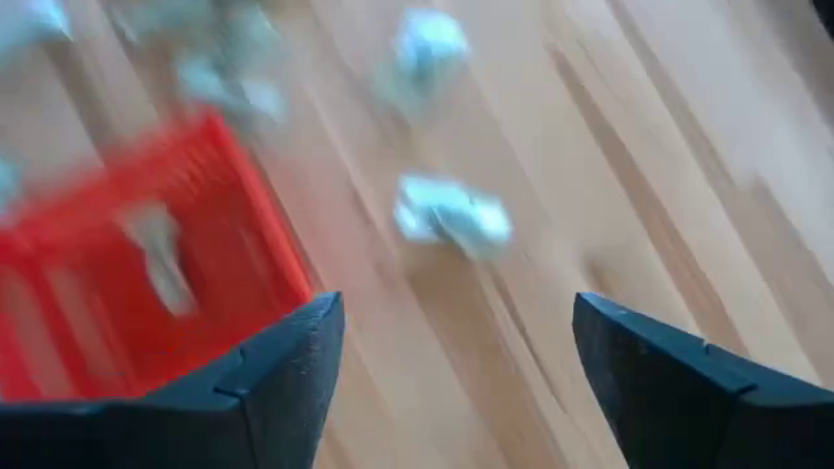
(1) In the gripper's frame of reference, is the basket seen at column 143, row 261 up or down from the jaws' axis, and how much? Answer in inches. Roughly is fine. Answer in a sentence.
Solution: In the tool frame, the vertical correction needed to align with the basket seen at column 143, row 261 is 2 inches down.
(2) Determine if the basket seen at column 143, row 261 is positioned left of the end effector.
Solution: yes
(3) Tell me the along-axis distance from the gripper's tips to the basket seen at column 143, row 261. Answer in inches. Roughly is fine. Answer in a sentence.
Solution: The remaining forward travel before the fingers are even with the basket seen at column 143, row 261 is 5 inches.
